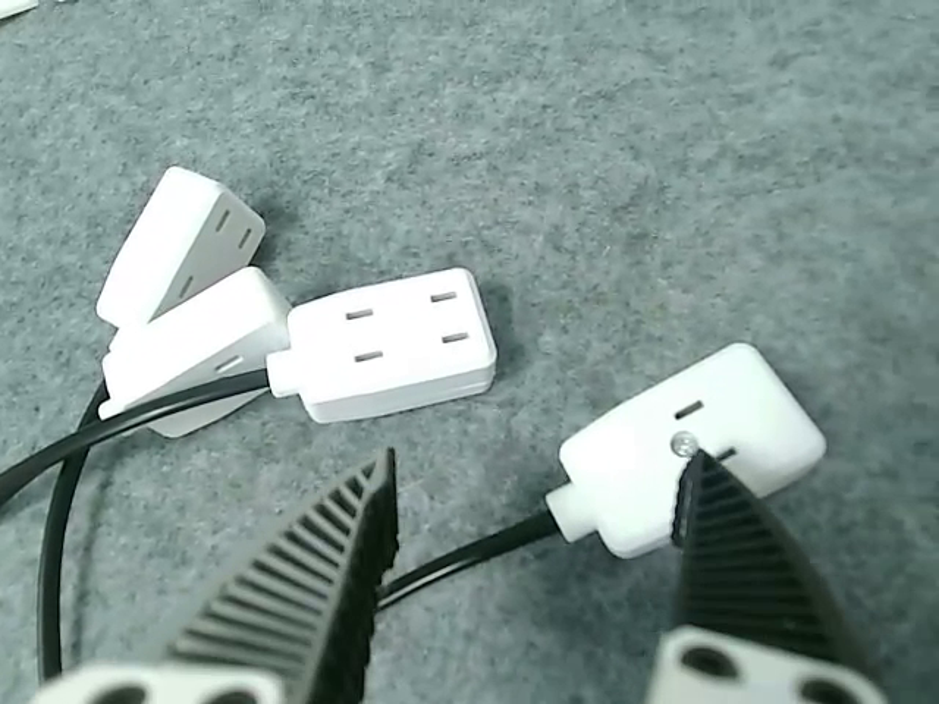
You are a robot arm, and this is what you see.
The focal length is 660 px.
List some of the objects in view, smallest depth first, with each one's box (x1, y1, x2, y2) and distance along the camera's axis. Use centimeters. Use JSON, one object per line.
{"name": "white power outlet", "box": [547, 343, 826, 557], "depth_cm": 14.6}
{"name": "black cable", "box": [377, 510, 559, 610], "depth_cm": 15.8}
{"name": "white power outlet", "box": [268, 268, 497, 422], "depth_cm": 16.9}
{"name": "black cable", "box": [37, 383, 107, 683], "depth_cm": 17.4}
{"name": "white power outlet", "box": [100, 267, 291, 437], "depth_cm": 17.9}
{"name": "black cable", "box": [0, 370, 268, 506], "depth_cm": 18.5}
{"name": "white power outlet", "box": [97, 167, 266, 336], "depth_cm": 19.1}

